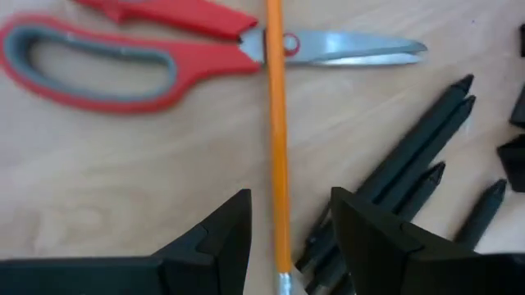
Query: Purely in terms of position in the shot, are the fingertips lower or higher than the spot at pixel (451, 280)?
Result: higher
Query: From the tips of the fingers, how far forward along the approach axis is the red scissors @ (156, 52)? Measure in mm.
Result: 26
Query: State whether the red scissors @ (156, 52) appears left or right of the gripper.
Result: left
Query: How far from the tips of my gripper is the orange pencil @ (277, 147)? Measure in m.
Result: 0.027
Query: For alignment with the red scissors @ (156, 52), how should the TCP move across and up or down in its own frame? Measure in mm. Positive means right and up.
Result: [-57, 56]
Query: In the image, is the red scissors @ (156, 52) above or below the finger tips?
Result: above
